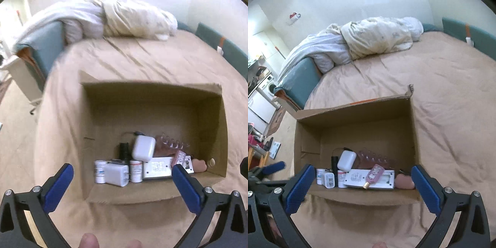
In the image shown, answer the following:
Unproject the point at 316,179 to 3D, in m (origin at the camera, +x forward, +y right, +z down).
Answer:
(0.290, -0.163, 0.162)

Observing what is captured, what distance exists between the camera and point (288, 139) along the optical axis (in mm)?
1256

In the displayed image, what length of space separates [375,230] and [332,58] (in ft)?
3.381

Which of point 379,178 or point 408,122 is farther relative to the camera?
point 408,122

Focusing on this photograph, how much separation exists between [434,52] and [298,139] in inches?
34.38

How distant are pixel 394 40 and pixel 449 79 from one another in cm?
51.5

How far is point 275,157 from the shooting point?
1.144 metres

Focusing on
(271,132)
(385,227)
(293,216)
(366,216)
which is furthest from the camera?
(271,132)

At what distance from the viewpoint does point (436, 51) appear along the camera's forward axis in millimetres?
606

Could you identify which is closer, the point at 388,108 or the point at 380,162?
the point at 388,108

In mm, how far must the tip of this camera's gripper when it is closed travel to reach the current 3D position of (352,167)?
181

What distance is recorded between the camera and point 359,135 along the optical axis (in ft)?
1.028

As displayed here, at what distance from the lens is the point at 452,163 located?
22.6 centimetres

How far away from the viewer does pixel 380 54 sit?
0.780 m

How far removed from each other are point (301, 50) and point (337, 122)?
2.658 feet

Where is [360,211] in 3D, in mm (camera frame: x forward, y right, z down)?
(223, -25, 210)

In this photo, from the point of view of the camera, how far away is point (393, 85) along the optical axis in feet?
1.571

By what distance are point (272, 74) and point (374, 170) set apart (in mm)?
3301

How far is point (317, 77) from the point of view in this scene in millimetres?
804

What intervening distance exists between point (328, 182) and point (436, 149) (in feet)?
0.947

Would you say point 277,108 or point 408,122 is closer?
point 408,122

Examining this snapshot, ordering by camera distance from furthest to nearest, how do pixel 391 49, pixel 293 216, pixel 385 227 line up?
pixel 391 49 → pixel 293 216 → pixel 385 227

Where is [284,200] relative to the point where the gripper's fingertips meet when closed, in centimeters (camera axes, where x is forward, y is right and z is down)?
(-7.8, -4.9, 0.4)

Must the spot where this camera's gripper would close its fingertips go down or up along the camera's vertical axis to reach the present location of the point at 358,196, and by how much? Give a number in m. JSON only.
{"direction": "down", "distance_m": 0.098}

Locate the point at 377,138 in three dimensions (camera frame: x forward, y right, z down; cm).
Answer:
(29.6, 1.4, 3.7)

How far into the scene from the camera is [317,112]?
9.66 inches

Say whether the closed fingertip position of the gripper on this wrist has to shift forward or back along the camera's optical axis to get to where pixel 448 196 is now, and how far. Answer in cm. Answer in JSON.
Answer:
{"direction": "back", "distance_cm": 7.1}
